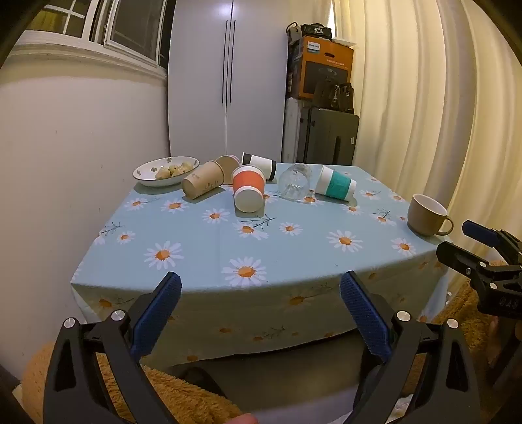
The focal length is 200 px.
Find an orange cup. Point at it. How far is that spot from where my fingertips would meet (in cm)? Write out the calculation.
Where the fingertips would meet: at (261, 270), depth ≈ 13.1 cm
Orange cup: at (247, 178), depth ≈ 39.3 cm
Forward = object depth − fingertip depth = 39.3 − 13.1 = 26.2 cm
Right of the fingertips ≈ -2.9 cm
Down from the fingertips ≈ -11.3 cm
Straight-line distance = √(forward² + right² + down²) = √(26.2² + (-2.9)² + (-11.3)²) = 28.7 cm
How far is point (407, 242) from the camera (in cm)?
33.1
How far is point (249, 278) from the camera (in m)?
0.256
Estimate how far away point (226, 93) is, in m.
1.419
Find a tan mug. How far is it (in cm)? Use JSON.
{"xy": [426, 214], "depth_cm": 31.8}
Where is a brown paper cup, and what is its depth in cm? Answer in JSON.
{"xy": [207, 177], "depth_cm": 42.9}
